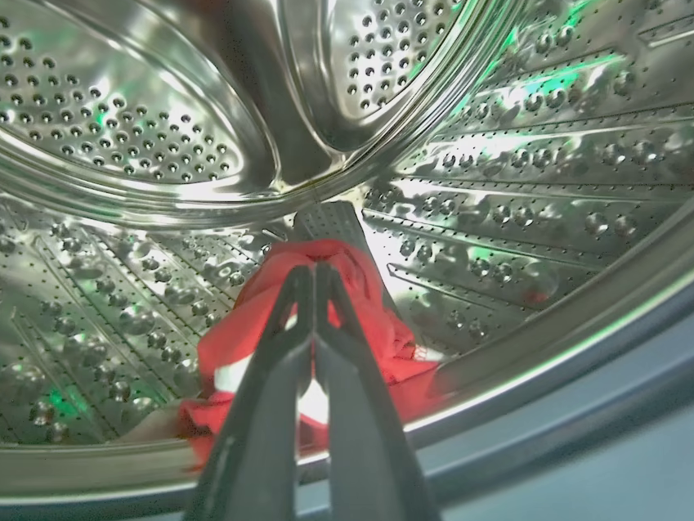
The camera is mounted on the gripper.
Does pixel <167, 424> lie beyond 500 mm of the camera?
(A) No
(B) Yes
(A) No
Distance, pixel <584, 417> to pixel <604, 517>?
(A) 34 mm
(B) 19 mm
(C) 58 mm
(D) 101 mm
(A) 34 mm
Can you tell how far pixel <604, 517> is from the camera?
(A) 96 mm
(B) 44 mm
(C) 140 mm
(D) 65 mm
(C) 140 mm
